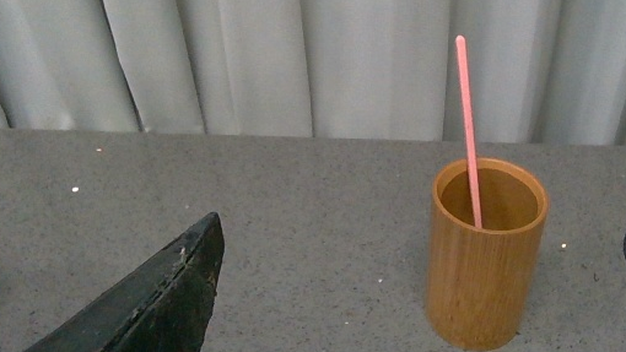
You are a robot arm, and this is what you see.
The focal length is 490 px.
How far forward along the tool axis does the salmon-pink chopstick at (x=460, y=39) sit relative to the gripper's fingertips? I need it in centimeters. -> approx. 27.3 centimeters
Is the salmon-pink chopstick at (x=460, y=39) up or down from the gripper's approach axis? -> down
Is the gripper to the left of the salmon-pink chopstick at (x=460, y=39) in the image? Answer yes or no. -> yes
